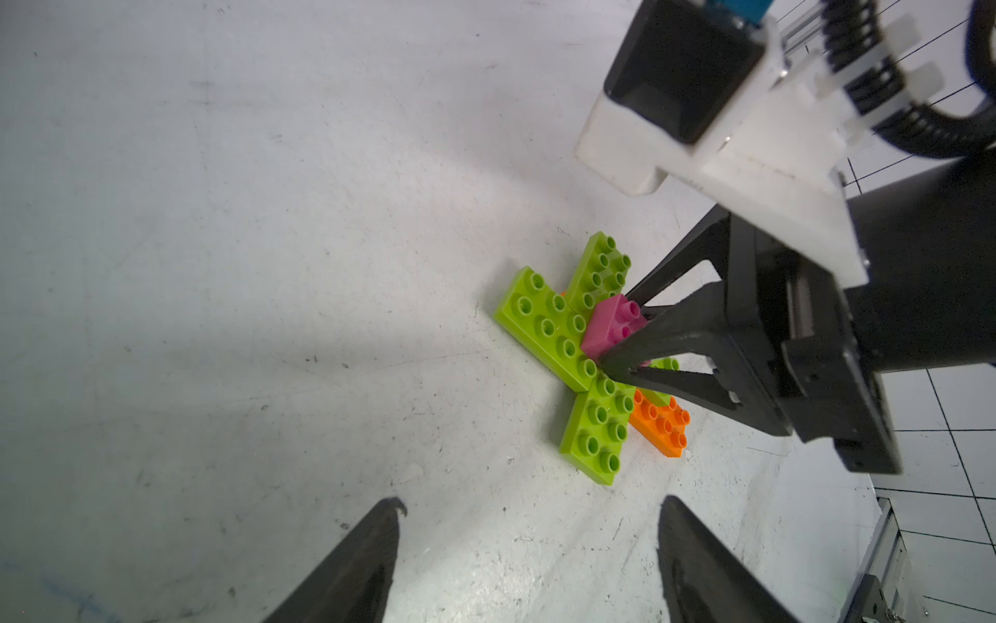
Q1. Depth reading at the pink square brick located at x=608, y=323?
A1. about 18.2 centimetres

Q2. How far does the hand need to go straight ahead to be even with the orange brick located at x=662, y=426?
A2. about 9.9 centimetres

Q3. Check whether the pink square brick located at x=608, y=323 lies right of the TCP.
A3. yes

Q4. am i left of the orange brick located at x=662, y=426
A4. yes

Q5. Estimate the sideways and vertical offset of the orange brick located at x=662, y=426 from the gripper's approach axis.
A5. 9.3 centimetres right / 6.7 centimetres down

